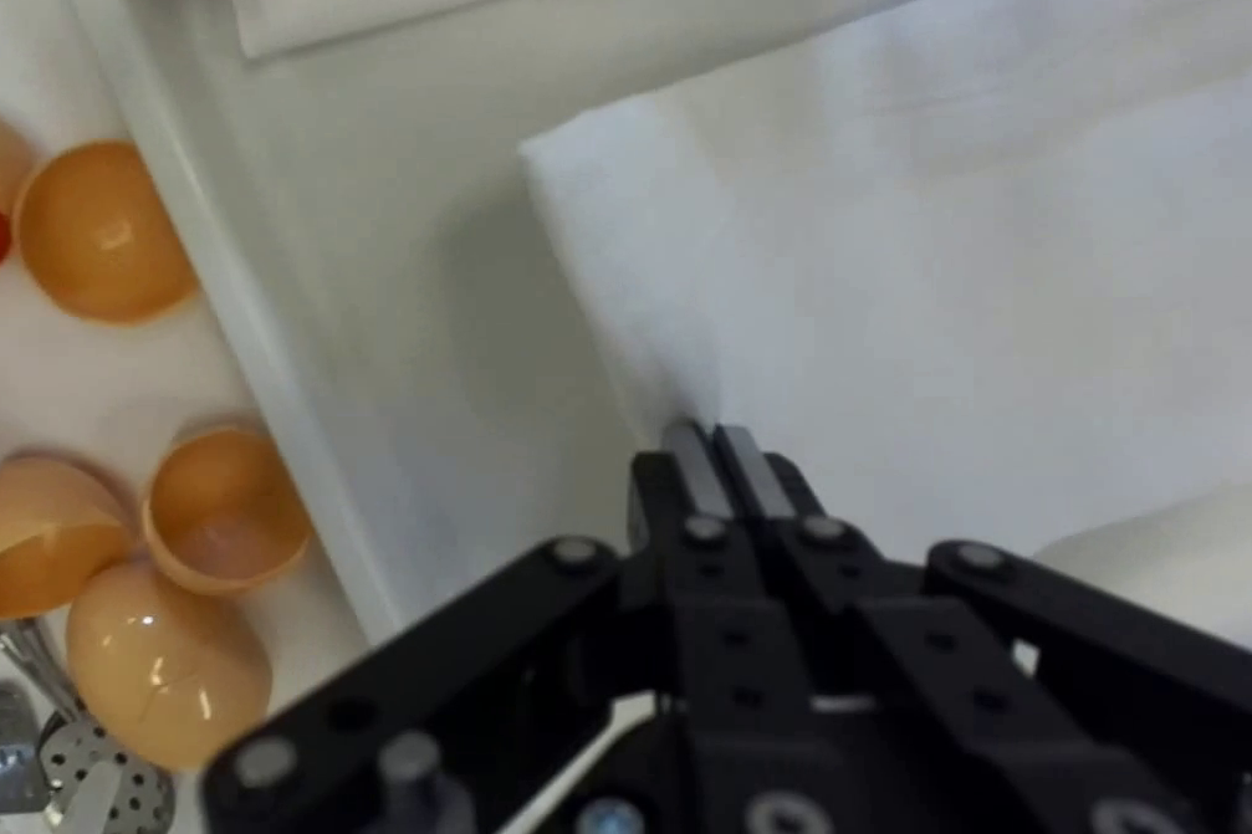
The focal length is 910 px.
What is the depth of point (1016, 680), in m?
0.093
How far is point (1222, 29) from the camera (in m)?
0.212
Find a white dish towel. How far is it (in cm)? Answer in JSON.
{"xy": [941, 241], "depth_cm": 22.5}
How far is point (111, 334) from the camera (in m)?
0.254
